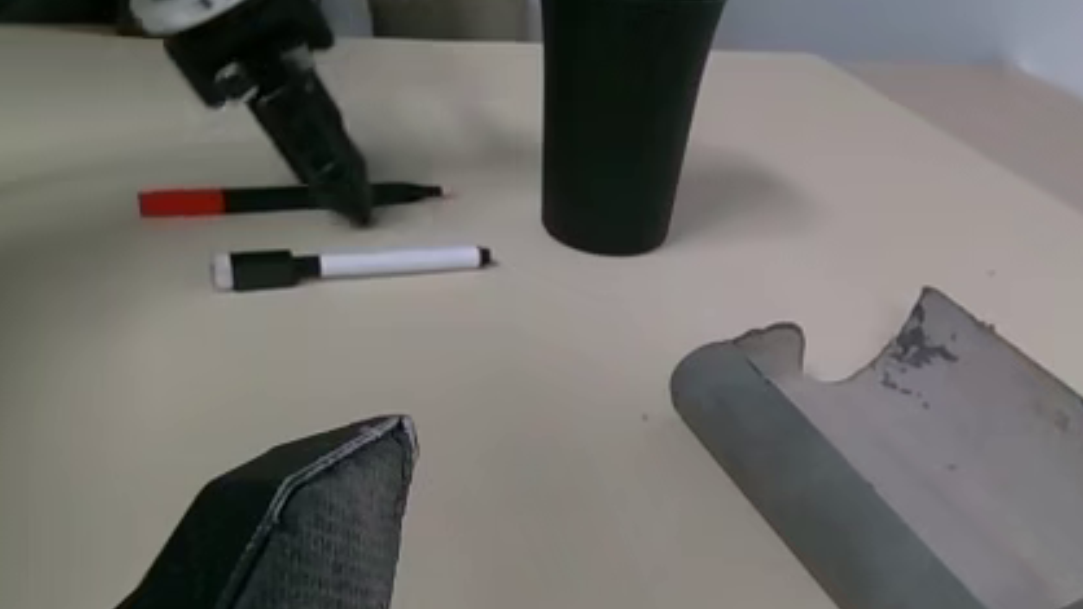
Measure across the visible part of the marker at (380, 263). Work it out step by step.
Physical size: about 11.0 cm
Endpoints: (213, 273), (489, 258)
Size in pixels = sqrt((489 - 213)^2 + (273 - 258)^2) = 276 px
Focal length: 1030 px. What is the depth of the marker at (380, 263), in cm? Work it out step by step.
Depth = focal length * physical size / size in pixels = 1030 * 11.0 / 276 = 41.1 cm
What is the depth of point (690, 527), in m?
0.323
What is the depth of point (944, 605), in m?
0.266
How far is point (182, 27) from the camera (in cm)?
38.4
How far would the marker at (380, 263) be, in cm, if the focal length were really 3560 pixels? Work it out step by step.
Depth = focal length * physical size / size in pixels = 3560 * 11.0 / 276 = 141.9 cm
